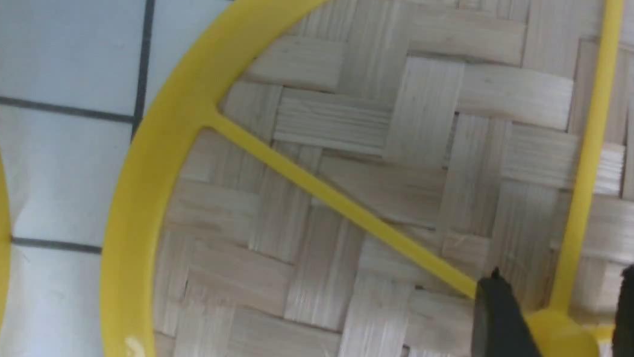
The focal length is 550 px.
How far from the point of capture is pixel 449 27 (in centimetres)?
15.9

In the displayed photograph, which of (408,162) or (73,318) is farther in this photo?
(73,318)

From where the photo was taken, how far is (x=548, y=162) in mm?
155

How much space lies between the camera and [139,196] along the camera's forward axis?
16.0 cm

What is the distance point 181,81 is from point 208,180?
2.9cm

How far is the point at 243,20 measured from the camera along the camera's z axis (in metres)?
0.158

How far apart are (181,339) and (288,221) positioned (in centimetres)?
4.6

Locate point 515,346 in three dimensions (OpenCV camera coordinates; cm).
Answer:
(3.1, 2.6, 8.3)

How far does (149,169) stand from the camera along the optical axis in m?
0.160

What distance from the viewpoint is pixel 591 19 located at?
15.5cm

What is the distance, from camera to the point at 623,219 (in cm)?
15.3

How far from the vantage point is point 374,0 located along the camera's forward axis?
0.524 ft

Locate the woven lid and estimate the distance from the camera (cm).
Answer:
(375, 142), 15.7 cm

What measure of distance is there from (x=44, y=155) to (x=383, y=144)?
0.345 feet

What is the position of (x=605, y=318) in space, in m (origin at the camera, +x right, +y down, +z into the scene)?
(0.083, 0.041, 0.153)

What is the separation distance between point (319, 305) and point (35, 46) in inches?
4.62

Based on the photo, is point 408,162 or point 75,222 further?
point 75,222

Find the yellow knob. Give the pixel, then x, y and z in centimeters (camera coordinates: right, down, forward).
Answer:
(563,338), at (6.3, 4.1, 13.6)
